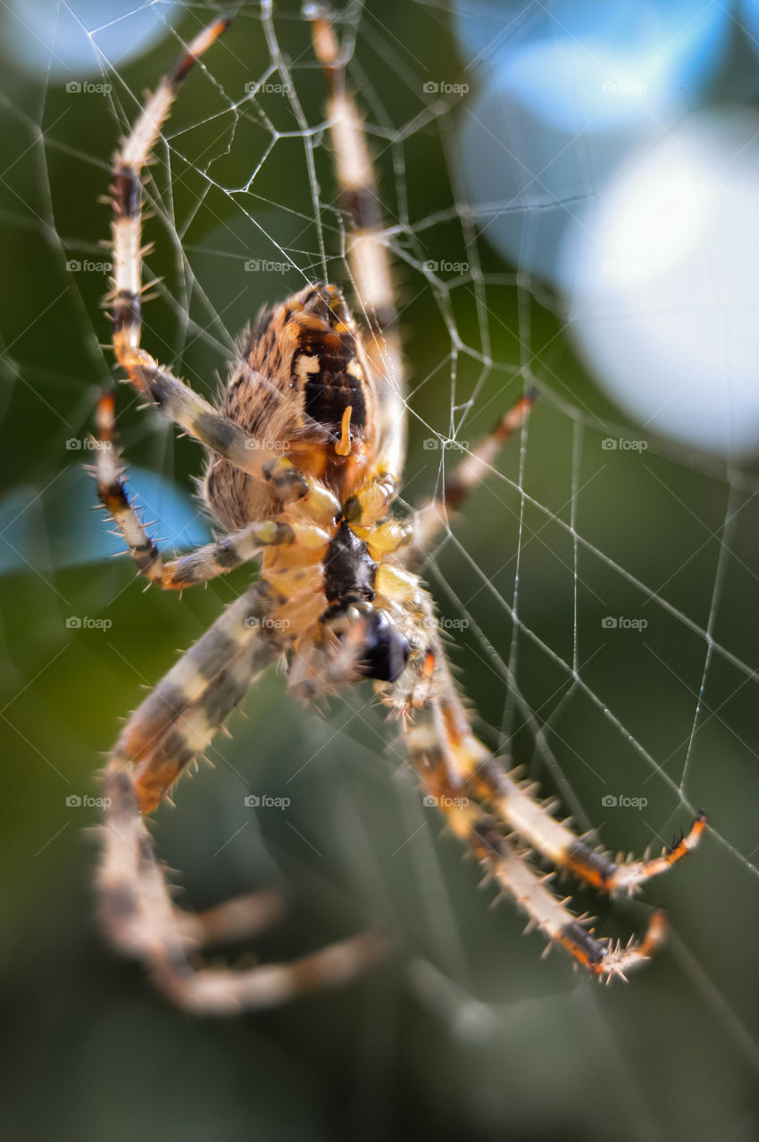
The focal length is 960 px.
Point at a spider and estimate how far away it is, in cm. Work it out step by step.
Position in the image: (309, 591)
Endpoints: (227, 23), (363, 962)
Apparent size = √((363 - 227)² + (962 - 23)²) = 949 px
Physical size ≈ 3.6 cm
Distance = focal length × physical size / apparent size = 960 × 3.6 / 949 = 3.6 cm
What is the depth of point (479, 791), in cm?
4.2
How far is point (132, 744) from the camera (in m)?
0.038
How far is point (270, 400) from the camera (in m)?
0.035
